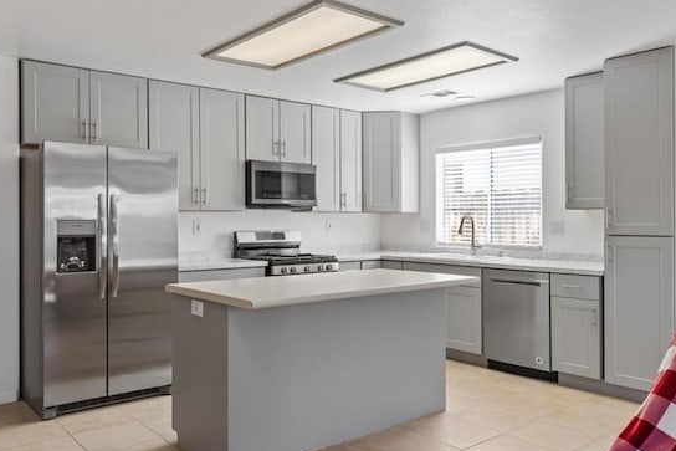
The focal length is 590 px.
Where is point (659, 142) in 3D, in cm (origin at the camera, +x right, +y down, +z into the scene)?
(207, -54, 386)

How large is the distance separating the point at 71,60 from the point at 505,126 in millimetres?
3635

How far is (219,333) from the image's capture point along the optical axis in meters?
2.82

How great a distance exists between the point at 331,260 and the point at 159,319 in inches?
67.0

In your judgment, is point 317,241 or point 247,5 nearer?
point 247,5

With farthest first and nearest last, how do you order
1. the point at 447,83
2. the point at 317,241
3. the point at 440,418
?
the point at 317,241, the point at 447,83, the point at 440,418

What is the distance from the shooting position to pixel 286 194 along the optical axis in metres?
5.33

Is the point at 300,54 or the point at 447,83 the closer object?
the point at 300,54

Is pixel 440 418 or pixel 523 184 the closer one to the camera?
pixel 440 418

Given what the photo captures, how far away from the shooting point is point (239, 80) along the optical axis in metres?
4.63

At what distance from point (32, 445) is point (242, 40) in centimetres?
258

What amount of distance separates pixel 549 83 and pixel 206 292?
3.41 metres

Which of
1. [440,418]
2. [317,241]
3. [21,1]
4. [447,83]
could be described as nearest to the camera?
[21,1]

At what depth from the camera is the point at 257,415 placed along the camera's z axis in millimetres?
2880

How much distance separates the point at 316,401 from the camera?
3133mm

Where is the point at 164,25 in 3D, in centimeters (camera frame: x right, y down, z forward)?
(-98, -113, 329)

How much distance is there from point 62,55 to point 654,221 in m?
4.02

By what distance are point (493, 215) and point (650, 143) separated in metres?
1.81

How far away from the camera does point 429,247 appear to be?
6.11 metres

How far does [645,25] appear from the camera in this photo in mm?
3381

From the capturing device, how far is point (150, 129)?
4528 millimetres

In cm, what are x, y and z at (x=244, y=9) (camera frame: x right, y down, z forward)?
(-49, -113, 305)

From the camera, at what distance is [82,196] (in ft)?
12.5
